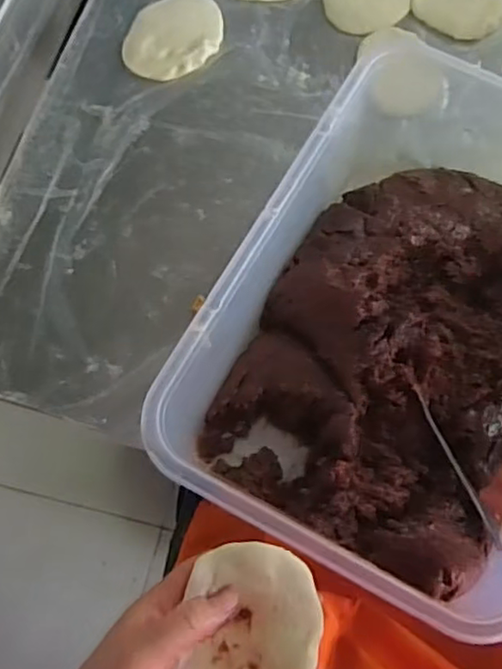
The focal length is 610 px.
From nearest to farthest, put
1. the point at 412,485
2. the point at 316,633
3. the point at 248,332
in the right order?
the point at 316,633
the point at 412,485
the point at 248,332

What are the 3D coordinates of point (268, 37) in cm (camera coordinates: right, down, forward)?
(2.0, -31.2, 64.6)

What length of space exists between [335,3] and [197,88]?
0.177m

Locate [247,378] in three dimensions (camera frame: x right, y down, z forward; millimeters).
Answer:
(-2, 36, 504)

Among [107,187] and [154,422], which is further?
[107,187]

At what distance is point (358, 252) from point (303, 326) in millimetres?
77

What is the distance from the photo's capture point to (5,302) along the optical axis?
567 millimetres

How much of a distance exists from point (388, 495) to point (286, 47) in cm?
46.9

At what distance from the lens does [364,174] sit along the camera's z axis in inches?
23.78

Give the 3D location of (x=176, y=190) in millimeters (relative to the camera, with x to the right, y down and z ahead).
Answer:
(-70, -140, 603)

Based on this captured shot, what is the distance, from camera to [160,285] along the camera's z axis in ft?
1.869

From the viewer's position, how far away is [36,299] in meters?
0.566

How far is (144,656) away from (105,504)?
1.268 m

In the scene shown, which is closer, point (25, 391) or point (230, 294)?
point (230, 294)

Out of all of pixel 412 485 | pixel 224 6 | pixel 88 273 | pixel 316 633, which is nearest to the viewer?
pixel 316 633

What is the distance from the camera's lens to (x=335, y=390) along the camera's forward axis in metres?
0.485

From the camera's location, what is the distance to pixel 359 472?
1.456ft

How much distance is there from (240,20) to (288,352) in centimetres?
37.8

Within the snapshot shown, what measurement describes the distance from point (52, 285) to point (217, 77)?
0.271m

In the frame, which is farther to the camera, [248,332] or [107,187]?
[107,187]

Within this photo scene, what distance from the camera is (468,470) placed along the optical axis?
0.452 m

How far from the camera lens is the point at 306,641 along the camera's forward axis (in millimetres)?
324

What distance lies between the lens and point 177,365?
1.350ft
